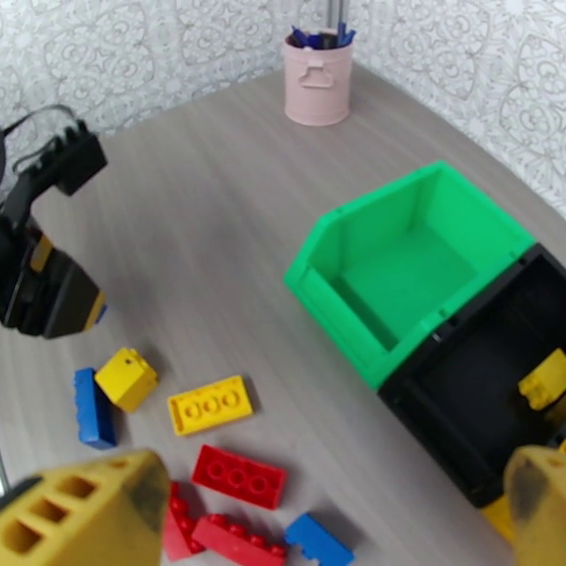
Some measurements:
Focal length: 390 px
With x increasing rightward in the image, would sorting the list [the yellow brick at 553,376, the yellow lego at 217,403] by ascending x leave it unchanged? Answer: No
Pushing the yellow brick at 553,376 over toward the yellow lego at 217,403: right or left, camera view? Answer: Left
